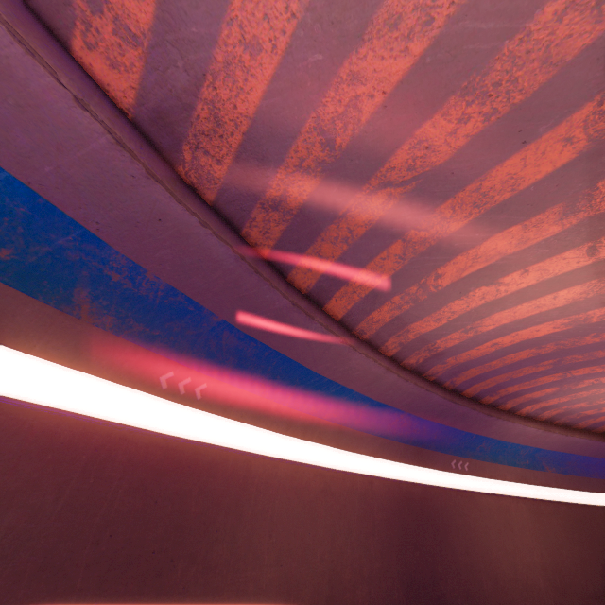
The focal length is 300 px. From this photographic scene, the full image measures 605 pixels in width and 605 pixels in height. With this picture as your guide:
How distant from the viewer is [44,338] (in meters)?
5.56

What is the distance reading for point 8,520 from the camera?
16.2 feet

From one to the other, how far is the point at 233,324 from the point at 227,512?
5.19 m

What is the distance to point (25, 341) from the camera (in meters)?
5.35

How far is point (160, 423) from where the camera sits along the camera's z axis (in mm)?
7848

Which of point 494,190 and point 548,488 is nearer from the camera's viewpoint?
point 494,190

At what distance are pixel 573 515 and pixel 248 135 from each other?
2798cm

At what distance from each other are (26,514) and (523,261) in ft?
37.5

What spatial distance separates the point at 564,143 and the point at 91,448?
10369mm

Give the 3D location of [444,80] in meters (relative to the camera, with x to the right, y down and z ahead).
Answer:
(2.13, -3.31, 4.52)

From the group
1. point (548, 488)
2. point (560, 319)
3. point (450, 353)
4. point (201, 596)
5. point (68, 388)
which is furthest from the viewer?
point (548, 488)

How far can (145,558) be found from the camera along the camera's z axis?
6504mm

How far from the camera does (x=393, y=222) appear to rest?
6.82m

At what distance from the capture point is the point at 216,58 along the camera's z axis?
173 inches

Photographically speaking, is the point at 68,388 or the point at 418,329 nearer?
the point at 68,388

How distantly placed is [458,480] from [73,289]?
20.3 m

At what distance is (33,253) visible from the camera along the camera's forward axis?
5176 mm

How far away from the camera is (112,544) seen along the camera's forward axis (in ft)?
19.9

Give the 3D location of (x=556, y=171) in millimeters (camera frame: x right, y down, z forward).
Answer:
(4589, -2367, 5469)

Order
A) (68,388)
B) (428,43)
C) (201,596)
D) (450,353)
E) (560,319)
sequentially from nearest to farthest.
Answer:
(428,43) → (68,388) → (201,596) → (560,319) → (450,353)

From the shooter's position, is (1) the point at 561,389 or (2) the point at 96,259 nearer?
(2) the point at 96,259

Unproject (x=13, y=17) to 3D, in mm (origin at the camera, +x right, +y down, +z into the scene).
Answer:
(-3433, -3388, 3596)

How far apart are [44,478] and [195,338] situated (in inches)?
146
